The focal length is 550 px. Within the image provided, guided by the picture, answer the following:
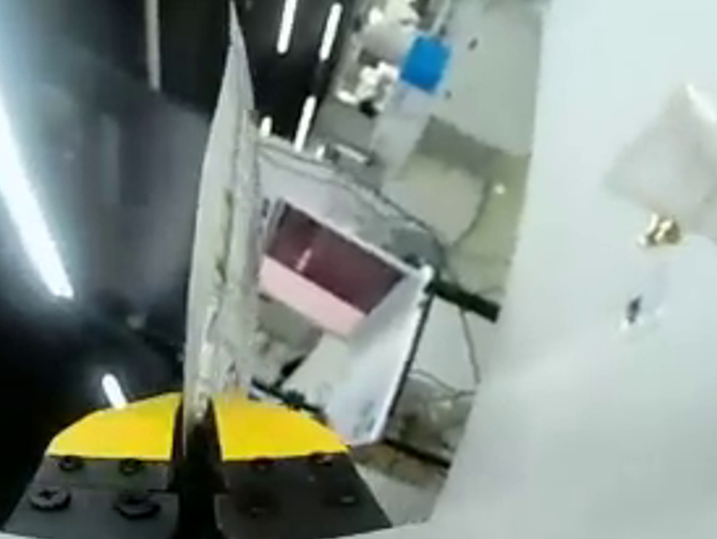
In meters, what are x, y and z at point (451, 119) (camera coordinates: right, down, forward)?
(0.558, -0.829, 3.097)

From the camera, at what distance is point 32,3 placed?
7.203ft

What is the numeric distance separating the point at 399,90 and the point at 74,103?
120.87 inches

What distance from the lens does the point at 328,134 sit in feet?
17.73

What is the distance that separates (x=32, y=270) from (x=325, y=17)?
3661 millimetres

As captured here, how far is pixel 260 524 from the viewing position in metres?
0.08

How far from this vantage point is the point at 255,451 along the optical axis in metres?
0.09

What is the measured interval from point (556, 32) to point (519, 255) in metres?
0.52

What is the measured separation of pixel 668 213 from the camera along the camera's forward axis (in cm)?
21.6

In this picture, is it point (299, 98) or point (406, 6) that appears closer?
point (406, 6)

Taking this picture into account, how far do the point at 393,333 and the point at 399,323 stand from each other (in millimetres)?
17

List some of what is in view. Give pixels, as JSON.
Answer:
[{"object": "edge-on card", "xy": [215, 210]}]

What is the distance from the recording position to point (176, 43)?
12.069 feet

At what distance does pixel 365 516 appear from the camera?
3.15 inches

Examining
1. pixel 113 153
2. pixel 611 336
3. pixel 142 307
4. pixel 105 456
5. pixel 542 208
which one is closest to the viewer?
pixel 105 456

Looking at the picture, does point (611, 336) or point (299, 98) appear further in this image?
point (299, 98)

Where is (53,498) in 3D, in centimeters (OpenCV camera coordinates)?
(-4.1, 3.6, 6.8)

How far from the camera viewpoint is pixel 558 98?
0.92 metres
